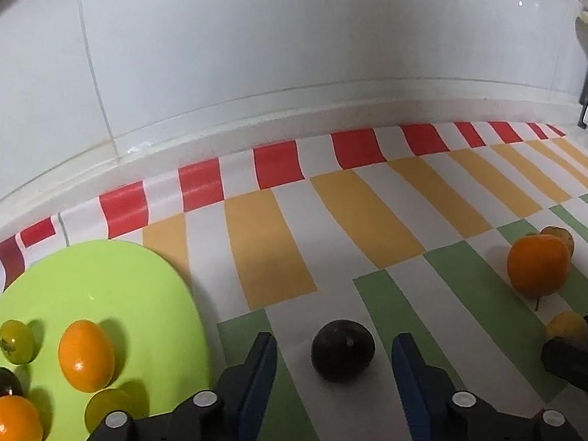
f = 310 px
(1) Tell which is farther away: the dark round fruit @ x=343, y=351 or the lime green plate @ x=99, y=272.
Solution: From the camera's viewpoint, the farther of the dark round fruit @ x=343, y=351 and the lime green plate @ x=99, y=272 is the lime green plate.
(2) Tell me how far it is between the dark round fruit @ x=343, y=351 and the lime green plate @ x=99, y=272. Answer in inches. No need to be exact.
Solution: The actual distance between the dark round fruit @ x=343, y=351 and the lime green plate @ x=99, y=272 is close to 6 in.
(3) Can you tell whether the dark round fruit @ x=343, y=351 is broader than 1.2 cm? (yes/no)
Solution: Yes.
